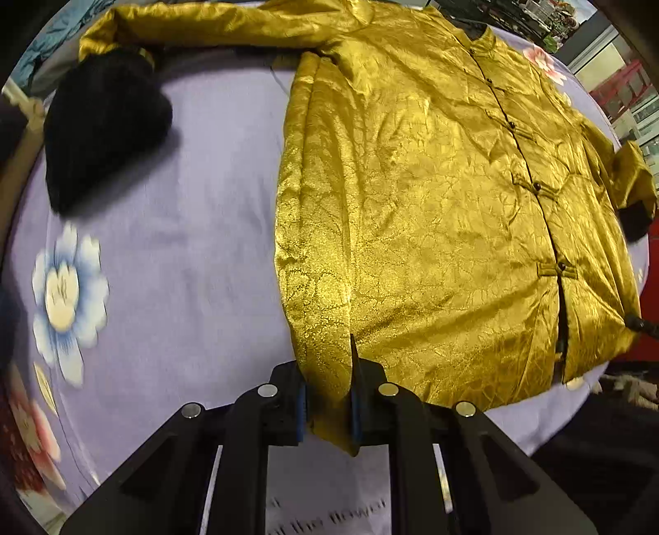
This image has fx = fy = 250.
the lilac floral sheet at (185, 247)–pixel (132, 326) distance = 76 mm
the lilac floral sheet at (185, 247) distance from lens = 162 mm
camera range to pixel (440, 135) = 172 mm
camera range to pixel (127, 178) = 162 mm
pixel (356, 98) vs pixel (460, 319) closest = pixel (460, 319)
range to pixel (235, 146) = 179 mm
